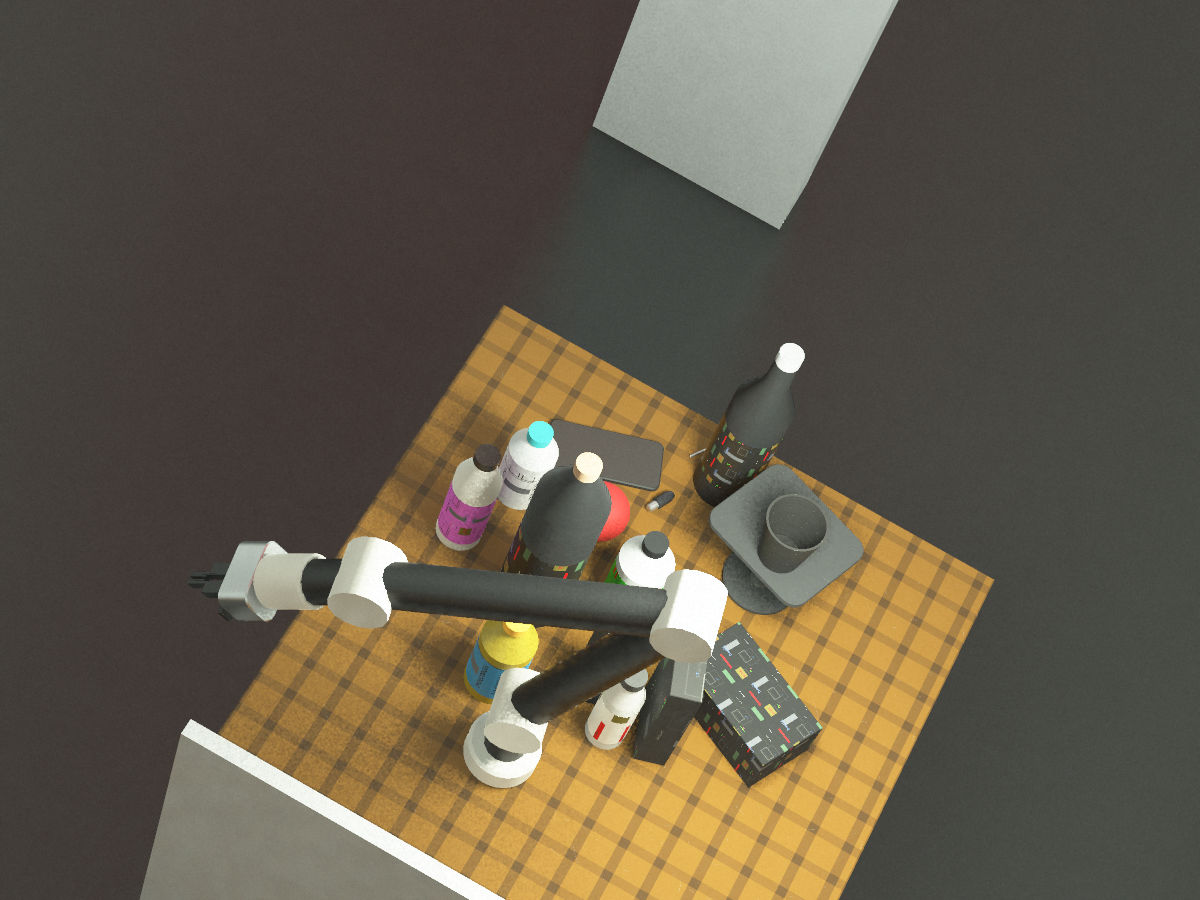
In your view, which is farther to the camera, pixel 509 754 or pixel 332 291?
pixel 332 291

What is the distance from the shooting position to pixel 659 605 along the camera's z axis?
2.844 m

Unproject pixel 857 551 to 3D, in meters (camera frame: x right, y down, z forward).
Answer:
(0.305, 0.120, 3.324)

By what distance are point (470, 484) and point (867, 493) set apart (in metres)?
1.508

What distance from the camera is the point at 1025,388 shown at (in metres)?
4.801

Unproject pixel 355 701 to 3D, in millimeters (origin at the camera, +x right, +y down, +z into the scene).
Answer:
(-280, 288, 3208)

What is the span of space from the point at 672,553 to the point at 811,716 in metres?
0.249

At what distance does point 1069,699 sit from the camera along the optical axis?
14.774 feet

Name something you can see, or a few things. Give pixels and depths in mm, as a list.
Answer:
- plug (660,501): 3424 mm
- phone (615,453): 3452 mm

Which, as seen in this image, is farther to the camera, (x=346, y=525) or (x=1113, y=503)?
(x=1113, y=503)

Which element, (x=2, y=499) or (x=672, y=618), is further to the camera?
(x=2, y=499)

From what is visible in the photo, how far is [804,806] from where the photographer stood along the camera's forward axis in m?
3.273

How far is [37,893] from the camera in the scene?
12.941 feet

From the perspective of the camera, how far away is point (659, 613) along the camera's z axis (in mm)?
2842

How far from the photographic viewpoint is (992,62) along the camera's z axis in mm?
5167

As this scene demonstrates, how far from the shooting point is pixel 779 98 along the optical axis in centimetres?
460.6

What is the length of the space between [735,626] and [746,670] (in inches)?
2.27

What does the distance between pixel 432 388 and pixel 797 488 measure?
1287 mm
